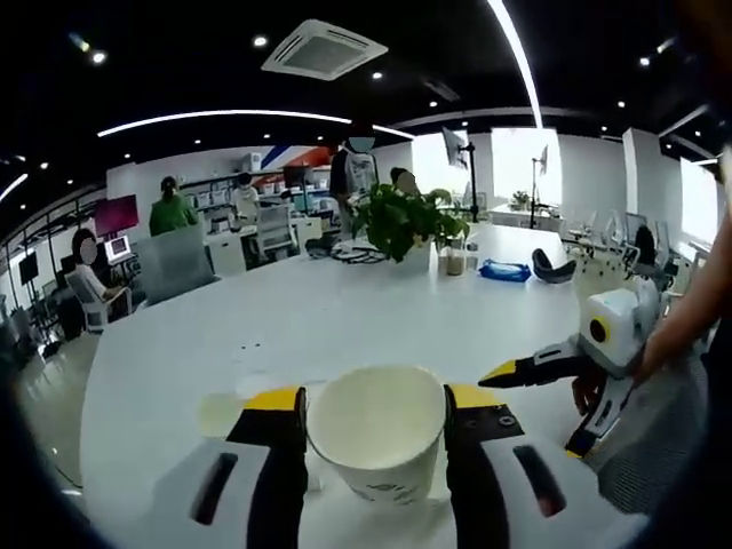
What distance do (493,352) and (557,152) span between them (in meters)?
5.729

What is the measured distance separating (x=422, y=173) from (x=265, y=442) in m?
6.336

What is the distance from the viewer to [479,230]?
1546 mm

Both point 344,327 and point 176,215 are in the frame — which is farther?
point 176,215

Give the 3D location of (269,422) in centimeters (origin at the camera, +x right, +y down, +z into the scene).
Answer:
(-4.0, 5.8, 7.4)

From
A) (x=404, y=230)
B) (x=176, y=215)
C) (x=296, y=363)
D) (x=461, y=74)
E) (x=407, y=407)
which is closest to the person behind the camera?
(x=407, y=407)

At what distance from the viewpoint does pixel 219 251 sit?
2.288m

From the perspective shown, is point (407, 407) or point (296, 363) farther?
point (296, 363)

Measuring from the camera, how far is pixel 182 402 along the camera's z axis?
0.905 feet

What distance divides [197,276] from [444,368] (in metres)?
1.394

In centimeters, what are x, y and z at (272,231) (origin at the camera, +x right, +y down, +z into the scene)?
(-122.5, -51.9, 279.0)

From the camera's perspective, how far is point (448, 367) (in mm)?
369

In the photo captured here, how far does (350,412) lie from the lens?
0.313 ft

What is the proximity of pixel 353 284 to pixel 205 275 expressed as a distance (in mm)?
1020

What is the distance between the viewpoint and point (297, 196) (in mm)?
4119

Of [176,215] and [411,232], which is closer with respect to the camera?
[411,232]

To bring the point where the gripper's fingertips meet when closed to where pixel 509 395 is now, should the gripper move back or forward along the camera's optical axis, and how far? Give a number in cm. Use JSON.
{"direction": "forward", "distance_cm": 16.1}

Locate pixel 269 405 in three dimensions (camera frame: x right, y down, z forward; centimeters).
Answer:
(-4.4, 5.7, 8.7)

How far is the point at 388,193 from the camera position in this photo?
2.622 feet

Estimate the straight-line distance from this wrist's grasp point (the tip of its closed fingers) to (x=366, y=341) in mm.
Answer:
351

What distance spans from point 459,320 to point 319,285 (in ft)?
1.497

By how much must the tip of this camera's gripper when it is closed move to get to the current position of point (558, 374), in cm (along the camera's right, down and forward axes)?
(20.5, 5.9, 6.2)

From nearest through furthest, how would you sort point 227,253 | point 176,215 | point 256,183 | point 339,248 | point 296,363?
point 296,363, point 339,248, point 176,215, point 227,253, point 256,183

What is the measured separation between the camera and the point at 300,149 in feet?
18.257

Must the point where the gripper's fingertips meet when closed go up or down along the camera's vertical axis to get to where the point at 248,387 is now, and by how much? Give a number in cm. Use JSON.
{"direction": "down", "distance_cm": 8.4}

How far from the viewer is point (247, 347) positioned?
45.0cm

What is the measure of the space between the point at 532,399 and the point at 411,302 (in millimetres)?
392
